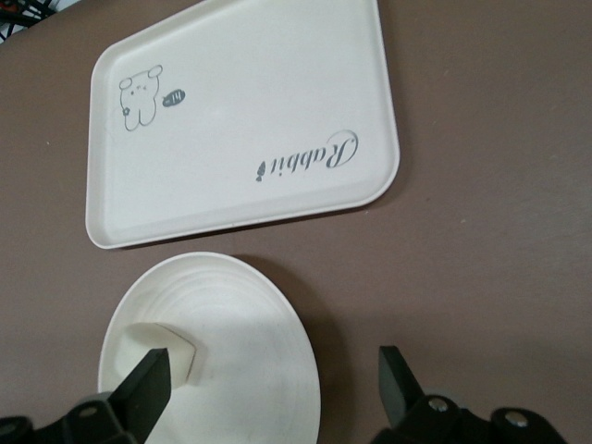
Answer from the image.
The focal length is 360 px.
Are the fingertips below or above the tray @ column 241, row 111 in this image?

below

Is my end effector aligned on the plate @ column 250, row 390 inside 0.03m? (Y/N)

N

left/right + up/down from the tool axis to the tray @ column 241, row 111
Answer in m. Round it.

left 0.04, up 0.14

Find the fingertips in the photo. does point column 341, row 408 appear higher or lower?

lower

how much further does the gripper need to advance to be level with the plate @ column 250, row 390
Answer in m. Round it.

0.09

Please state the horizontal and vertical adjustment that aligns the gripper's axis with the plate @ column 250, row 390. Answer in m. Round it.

left 0.02, down 0.08

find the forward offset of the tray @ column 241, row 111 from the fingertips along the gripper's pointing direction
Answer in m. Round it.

0.16

